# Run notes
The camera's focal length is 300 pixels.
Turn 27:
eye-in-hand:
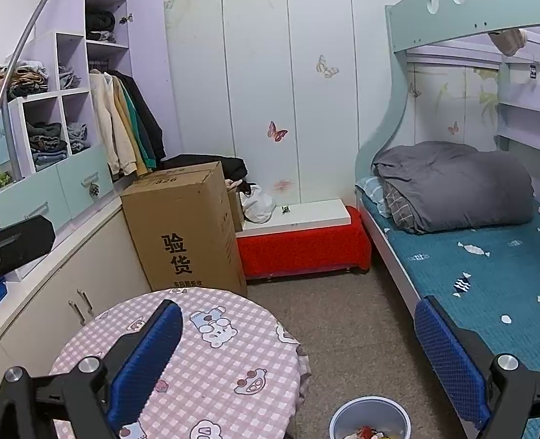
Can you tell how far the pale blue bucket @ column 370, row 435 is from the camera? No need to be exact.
about 0.8 metres
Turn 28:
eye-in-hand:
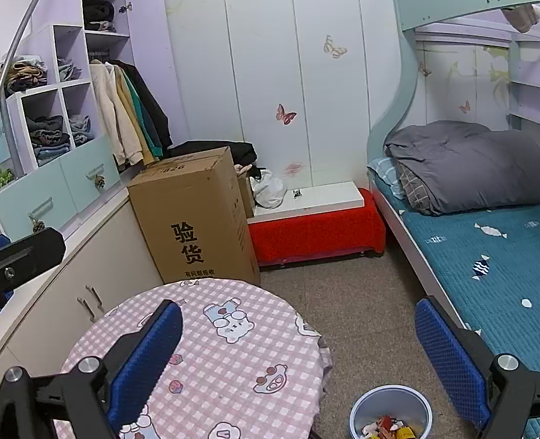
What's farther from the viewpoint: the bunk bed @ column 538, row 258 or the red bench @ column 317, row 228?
the red bench
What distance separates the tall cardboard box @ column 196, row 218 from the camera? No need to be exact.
about 1.3 metres
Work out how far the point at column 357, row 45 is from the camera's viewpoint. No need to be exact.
about 1.6 metres
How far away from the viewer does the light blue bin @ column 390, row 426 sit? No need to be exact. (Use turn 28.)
about 0.8 metres
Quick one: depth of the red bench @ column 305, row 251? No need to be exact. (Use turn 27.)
about 1.8 metres
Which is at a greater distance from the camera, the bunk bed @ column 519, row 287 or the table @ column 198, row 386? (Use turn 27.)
the bunk bed
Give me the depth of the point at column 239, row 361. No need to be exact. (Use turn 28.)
about 0.5 metres
